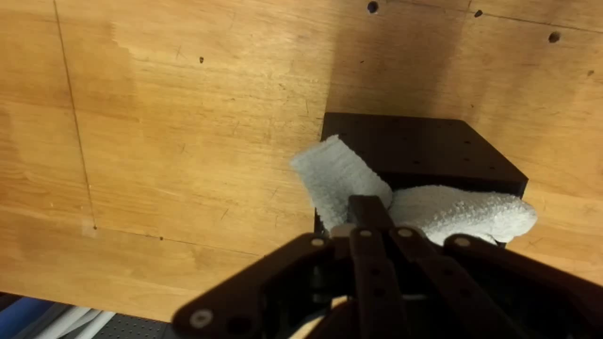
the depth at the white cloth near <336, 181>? Roughly 17.2 cm
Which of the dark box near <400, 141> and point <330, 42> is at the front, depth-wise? The dark box near <400, 141>
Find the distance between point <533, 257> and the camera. Roughly 39.7 cm
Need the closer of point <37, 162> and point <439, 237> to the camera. Point <439, 237>
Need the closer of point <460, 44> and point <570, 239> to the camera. Point <460, 44>
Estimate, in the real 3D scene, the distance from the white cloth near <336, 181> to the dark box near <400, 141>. Roughly 12.2 cm
